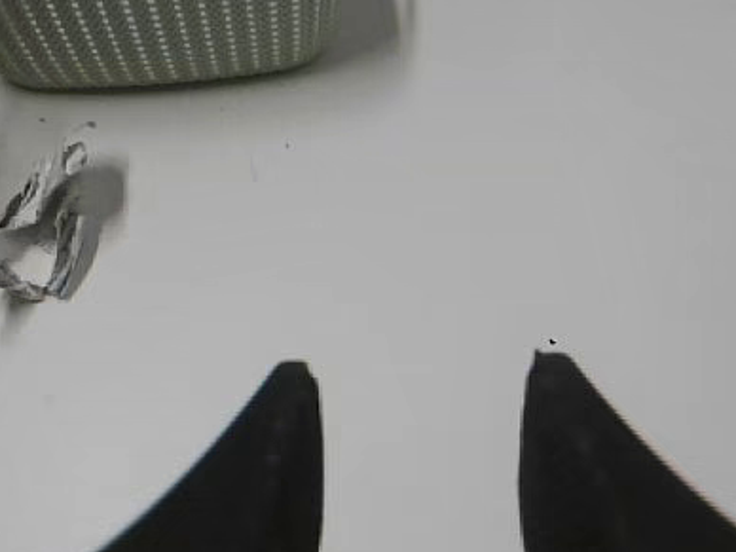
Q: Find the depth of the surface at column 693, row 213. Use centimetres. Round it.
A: Around 42 centimetres.
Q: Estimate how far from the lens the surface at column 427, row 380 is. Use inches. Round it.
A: Around 15 inches.
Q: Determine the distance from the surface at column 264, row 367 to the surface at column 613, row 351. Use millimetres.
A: Around 143 millimetres.
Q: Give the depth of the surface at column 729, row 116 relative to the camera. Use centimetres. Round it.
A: Around 45 centimetres.
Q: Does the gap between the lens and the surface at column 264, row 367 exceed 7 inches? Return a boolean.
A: True
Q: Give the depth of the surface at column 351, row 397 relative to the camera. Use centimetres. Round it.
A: Around 37 centimetres.
